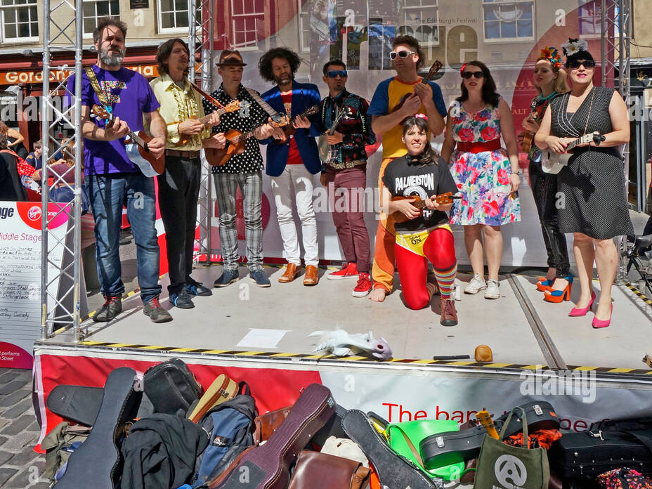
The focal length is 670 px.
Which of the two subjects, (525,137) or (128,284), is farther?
(128,284)

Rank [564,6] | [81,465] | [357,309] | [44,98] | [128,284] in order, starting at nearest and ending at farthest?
1. [81,465]
2. [44,98]
3. [357,309]
4. [564,6]
5. [128,284]

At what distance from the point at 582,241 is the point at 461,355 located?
118cm

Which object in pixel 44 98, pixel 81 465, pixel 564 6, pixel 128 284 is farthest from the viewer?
pixel 128 284

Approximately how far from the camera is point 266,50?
6.49m

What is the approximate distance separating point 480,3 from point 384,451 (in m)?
4.43

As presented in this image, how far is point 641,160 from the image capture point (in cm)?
1394

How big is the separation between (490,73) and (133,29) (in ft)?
40.1

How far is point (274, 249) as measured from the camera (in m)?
6.78

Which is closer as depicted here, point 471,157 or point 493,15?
point 471,157

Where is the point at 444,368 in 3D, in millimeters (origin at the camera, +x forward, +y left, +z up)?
(3448, -612, -639)

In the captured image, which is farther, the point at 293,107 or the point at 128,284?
the point at 128,284

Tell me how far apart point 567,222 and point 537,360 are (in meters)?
1.02

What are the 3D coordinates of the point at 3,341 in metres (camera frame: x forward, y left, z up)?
(4.88, 2.29, -0.69)

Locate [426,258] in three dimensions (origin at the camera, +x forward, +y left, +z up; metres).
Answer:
(4.67, -0.71, -0.10)

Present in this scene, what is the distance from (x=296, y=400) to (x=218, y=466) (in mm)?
512

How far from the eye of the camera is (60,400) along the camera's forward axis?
11.8 ft

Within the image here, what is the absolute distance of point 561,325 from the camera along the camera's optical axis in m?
4.22

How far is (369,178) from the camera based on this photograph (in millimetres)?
6300

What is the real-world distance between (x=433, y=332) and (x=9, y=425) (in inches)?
102

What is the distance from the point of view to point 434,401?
3495mm

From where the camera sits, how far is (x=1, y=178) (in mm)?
7605

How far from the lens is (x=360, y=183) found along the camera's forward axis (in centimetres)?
521
